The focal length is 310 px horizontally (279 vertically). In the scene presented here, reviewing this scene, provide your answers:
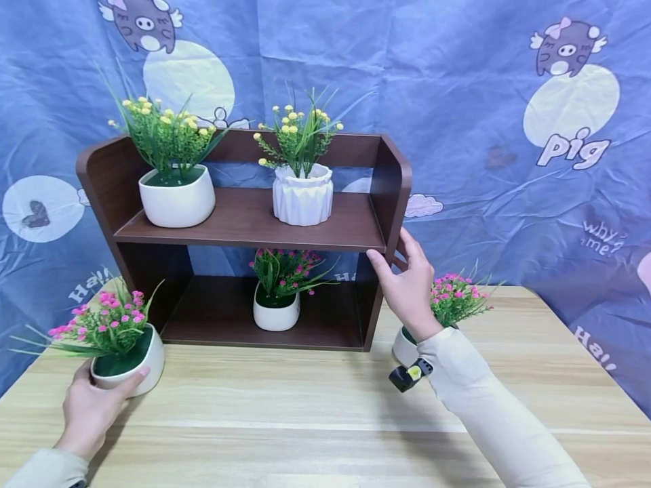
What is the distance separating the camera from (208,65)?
0.47m

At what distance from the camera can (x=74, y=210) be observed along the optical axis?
57.6cm

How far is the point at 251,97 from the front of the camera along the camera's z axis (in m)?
0.51

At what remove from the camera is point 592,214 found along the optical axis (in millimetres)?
606

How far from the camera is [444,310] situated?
504 millimetres

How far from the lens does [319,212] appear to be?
18.57 inches

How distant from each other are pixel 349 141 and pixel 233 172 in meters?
0.22

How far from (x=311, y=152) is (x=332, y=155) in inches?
5.12

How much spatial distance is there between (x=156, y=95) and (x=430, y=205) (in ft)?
1.76

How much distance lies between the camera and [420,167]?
608 mm

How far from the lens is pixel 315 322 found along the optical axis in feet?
2.07

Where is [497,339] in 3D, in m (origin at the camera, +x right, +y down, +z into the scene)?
(0.340, 0.210, 0.636)

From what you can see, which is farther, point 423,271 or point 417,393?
point 417,393

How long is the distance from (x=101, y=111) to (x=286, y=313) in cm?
48.3

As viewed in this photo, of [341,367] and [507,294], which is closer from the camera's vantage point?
[341,367]

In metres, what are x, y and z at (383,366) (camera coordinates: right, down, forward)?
(0.101, 0.241, 0.559)

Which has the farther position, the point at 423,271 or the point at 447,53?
the point at 447,53

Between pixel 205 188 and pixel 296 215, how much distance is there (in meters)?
0.14

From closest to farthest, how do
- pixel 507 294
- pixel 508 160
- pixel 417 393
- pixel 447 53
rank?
1. pixel 447 53
2. pixel 417 393
3. pixel 508 160
4. pixel 507 294

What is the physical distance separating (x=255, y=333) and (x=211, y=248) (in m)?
0.24

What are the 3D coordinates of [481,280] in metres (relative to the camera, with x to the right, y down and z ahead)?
(0.368, 0.096, 0.757)

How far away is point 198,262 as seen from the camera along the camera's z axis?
71.0 centimetres

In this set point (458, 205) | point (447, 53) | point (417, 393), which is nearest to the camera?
point (447, 53)
